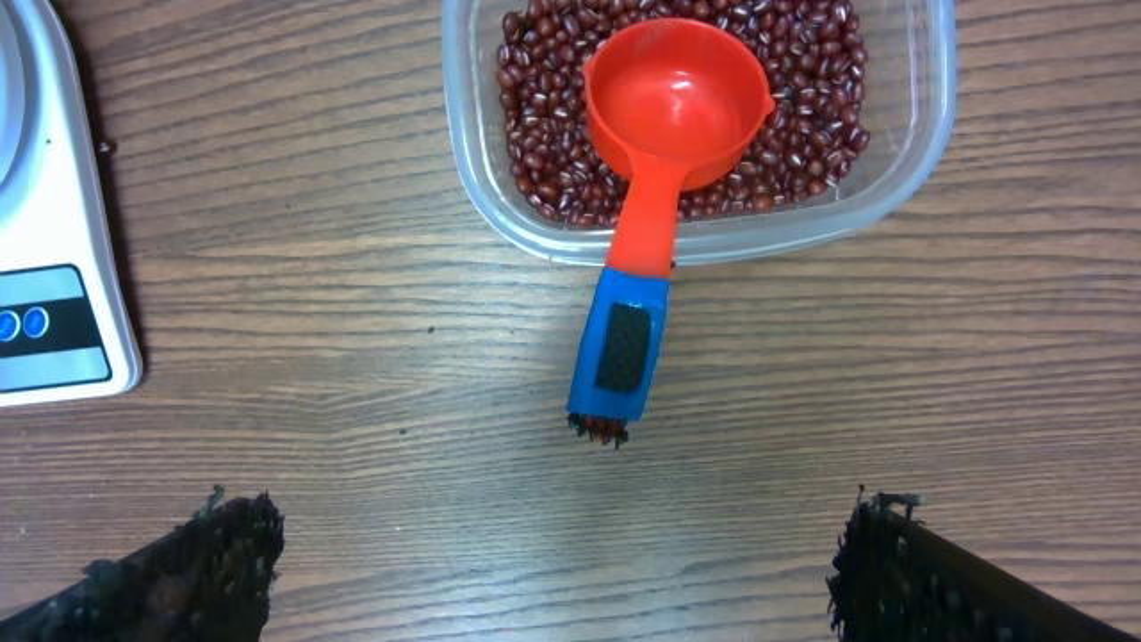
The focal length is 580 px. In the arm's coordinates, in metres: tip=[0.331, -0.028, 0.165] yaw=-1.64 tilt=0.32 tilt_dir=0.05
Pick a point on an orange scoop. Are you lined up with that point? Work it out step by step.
Orange scoop: at (680, 98)
Going straight down, the gripper lands at: (577, 410)
Error right in the image ≈ 0.038 m
Error up in the image ≈ 0.106 m
Image right, in the arm's axes = (cos(yaw), sin(yaw)) = (cos(-1.64), sin(-1.64)) = (-0.069, -0.998)
Image up, in the arm's axes = (-sin(yaw), cos(yaw)) = (0.998, -0.069)
Move = error right · image right + error up · image up = 0.038 · (-0.069, -0.998) + 0.106 · (0.998, -0.069) = (0.103, -0.045) m
Target = tip + move = (0.331, -0.028) + (0.103, -0.045) = (0.434, -0.073) m
Length of the move = √(0.103² + (-0.045)²) = 0.112 m
Lined up (within 0.02 m)? 0.112 ≥ 0.02, so no
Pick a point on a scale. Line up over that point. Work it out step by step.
Scale: at (68, 348)
Going straight down, the gripper lands at: (577, 410)
Error right in the image ≈ -0.237 m
Error up in the image ≈ 0.002 m
Image right, in the arm's axes = (cos(yaw), sin(yaw)) = (cos(-1.64), sin(-1.64)) = (-0.069, -0.998)
Image up, in the arm's axes = (-sin(yaw), cos(yaw)) = (0.998, -0.069)
Move = error right · image right + error up · image up = -0.237 · (-0.069, -0.998) + 0.002 · (0.998, -0.069) = (0.018, 0.236) m
Target = tip + move = (0.331, -0.028) + (0.018, 0.236) = (0.349, 0.208) m
Length of the move = √(0.018² + 0.236²) = 0.237 m
Lined up before the move (within 0.02 m)? 0.237 ≥ 0.02, so no
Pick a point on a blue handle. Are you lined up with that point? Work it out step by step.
Blue handle: at (639, 293)
Going straight down, the gripper lands at: (577, 410)
Error right in the image ≈ 0.019 m
Error up in the image ≈ 0.033 m
Image right, in the arm's axes = (cos(yaw), sin(yaw)) = (cos(-1.64), sin(-1.64)) = (-0.069, -0.998)
Image up, in the arm's axes = (-sin(yaw), cos(yaw)) = (0.998, -0.069)
Move = error right · image right + error up · image up = 0.019 · (-0.069, -0.998) + 0.033 · (0.998, -0.069) = (0.032, -0.021) m
Target = tip + move = (0.331, -0.028) + (0.032, -0.021) = (0.363, -0.049) m
Length of the move = √(0.032² + (-0.021)²) = 0.038 m
Lined up (within 0.02 m)? 0.038 ≥ 0.02, so no
